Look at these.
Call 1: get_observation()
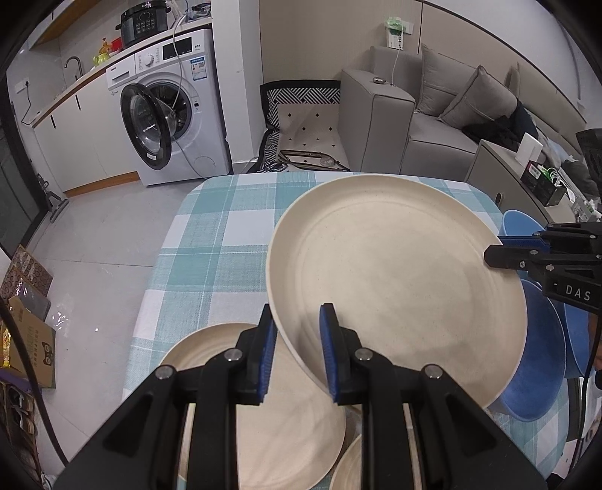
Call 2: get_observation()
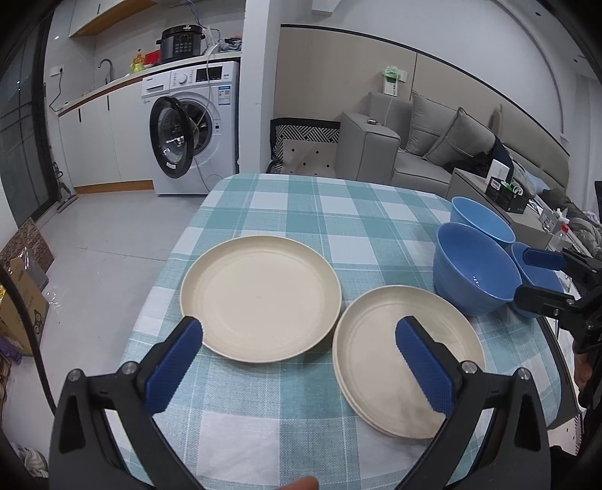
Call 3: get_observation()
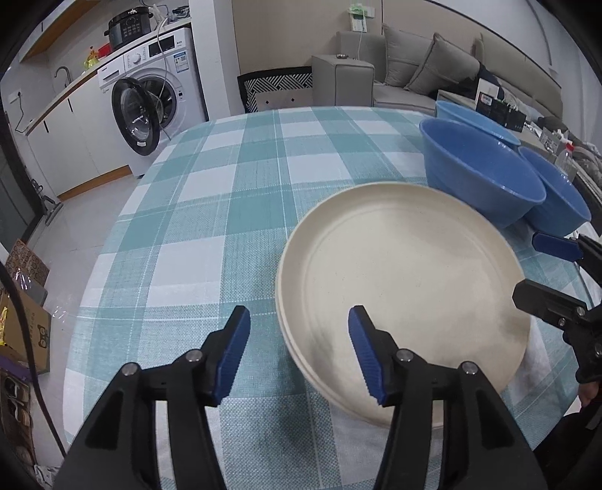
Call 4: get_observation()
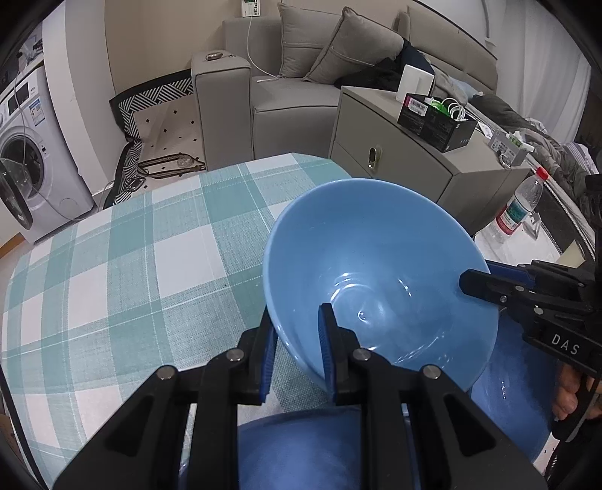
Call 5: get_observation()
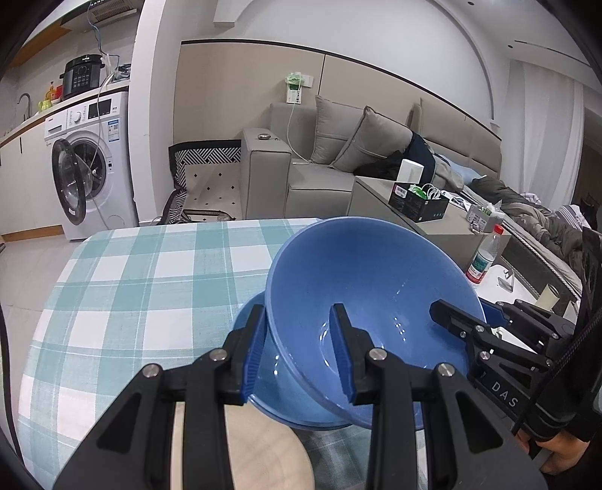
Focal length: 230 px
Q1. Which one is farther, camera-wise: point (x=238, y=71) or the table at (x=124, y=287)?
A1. Point (x=238, y=71).

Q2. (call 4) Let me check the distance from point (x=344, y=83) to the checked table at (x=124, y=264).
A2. 1154 millimeters.

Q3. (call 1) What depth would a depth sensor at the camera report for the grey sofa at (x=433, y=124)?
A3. 953 millimeters.

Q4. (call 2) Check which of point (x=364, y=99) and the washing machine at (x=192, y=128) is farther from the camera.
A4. Point (x=364, y=99).

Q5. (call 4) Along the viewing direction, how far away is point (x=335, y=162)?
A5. 715 millimeters.

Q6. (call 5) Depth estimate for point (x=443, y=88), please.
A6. 1555 millimeters.

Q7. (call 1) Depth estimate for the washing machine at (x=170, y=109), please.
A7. 778 millimeters.

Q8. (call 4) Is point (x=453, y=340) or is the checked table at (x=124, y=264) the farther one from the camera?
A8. The checked table at (x=124, y=264).

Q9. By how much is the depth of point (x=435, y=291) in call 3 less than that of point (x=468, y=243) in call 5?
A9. 475 millimeters.

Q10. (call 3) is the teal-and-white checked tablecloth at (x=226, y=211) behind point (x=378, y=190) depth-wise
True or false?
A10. True.

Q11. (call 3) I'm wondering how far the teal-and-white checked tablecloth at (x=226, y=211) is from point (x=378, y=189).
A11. 163 millimeters.

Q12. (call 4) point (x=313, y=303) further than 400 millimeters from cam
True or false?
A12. False.

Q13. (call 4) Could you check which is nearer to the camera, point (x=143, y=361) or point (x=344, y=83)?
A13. Point (x=143, y=361).

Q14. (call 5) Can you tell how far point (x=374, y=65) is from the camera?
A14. 1355 millimeters.

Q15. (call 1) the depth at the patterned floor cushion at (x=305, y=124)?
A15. 1496 millimeters.

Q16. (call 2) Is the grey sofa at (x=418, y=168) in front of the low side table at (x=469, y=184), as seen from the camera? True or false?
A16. False.

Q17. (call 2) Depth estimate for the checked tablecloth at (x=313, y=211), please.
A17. 465 millimeters.

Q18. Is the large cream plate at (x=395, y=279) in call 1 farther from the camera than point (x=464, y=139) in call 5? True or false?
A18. False.

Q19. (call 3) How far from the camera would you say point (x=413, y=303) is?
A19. 159 millimeters.

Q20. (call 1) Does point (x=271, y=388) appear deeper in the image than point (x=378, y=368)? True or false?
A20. True.

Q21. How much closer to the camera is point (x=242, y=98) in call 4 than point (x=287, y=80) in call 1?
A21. 619 millimeters.

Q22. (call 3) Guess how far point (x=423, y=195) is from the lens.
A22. 194 millimeters.

